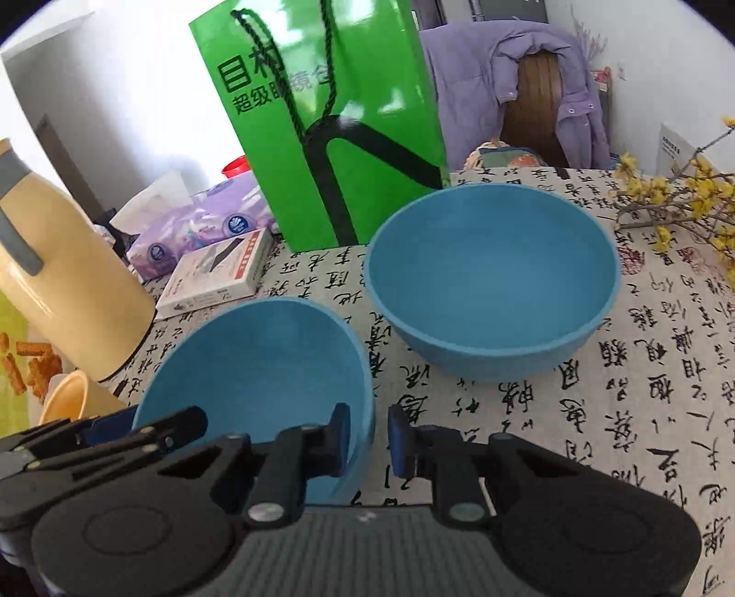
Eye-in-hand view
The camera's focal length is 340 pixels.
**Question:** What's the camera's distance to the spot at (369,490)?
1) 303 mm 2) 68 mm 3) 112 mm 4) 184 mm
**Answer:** 4)

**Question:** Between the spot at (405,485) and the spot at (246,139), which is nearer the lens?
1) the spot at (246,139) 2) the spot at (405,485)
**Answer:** 2)

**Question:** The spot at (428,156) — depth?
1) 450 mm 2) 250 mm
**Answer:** 2)

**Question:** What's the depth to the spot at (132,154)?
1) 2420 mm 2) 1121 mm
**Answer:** 1)

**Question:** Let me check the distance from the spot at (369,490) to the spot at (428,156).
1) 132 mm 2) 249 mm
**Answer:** 2)

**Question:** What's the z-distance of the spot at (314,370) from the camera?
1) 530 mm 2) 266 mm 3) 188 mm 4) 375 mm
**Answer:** 3)

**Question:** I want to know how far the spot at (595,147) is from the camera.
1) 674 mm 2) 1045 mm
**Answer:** 1)

